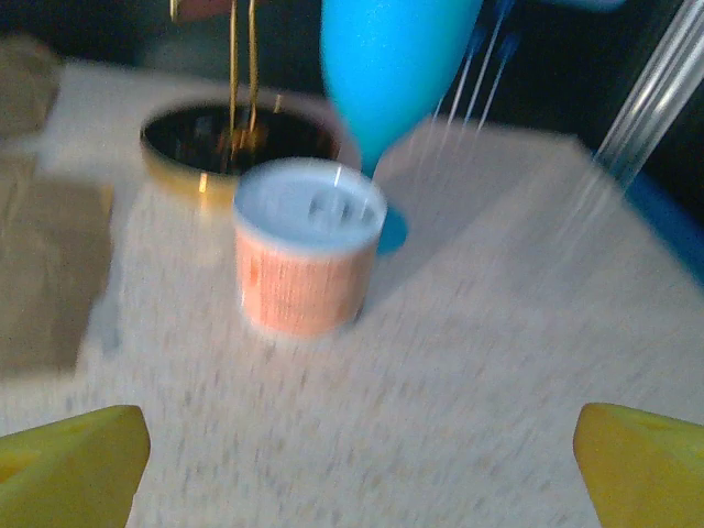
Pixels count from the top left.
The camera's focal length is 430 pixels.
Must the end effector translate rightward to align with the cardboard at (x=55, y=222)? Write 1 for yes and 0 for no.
0
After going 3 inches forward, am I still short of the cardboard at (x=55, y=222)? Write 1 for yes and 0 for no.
1
